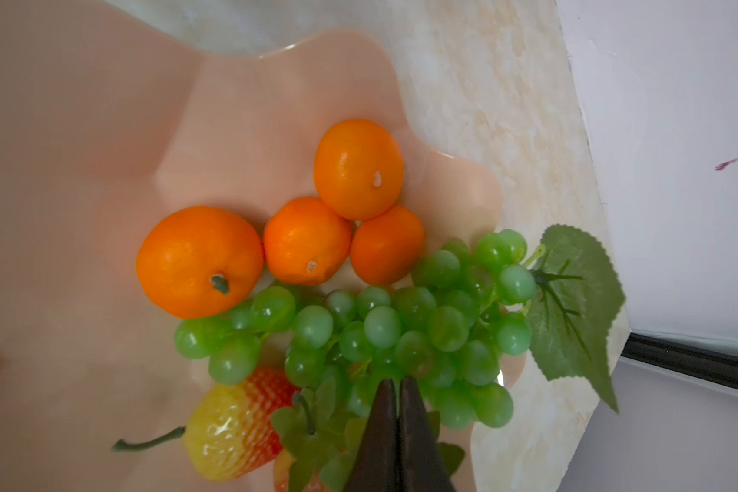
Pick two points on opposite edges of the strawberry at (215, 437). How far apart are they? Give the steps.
Actual size ≈ 3.4 cm
Edges: (197, 406), (238, 477)
Apparent size = sqrt((238 - 197)^2 + (477 - 406)^2) = 82 px
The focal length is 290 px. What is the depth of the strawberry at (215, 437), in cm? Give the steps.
Distance = focal length * actual size / apparent size = 290 * 3.4 / 82 = 12.0 cm
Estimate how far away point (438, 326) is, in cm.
12.8
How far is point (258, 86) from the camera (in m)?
0.119
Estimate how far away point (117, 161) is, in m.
0.104
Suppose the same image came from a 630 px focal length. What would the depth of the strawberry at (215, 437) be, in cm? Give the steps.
Distance = focal length * actual size / apparent size = 630 * 3.4 / 82 = 26.1 cm
